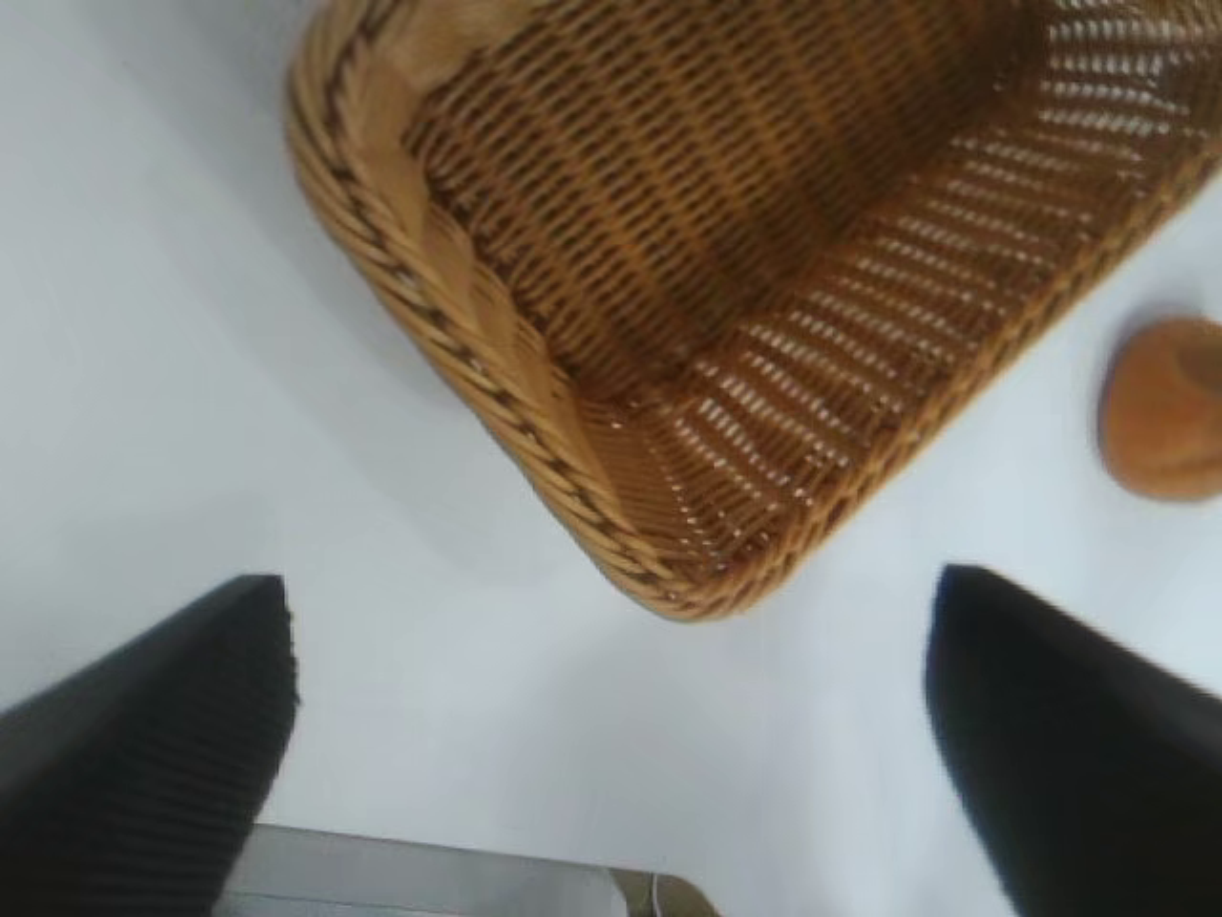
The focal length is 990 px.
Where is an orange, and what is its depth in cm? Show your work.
Position in the image: (1163, 407)
Opposite edges: (1158, 312), (1158, 499)
Span in pixels = 499 − 312 = 187 px
True span ≈ 9.6 cm
Depth = focal length × true span ÷ span in pixels = 990 × 9.6 ÷ 187 = 50.8 cm
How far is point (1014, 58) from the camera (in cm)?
38.9
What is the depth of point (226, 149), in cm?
28.3
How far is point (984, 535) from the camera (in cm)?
49.8
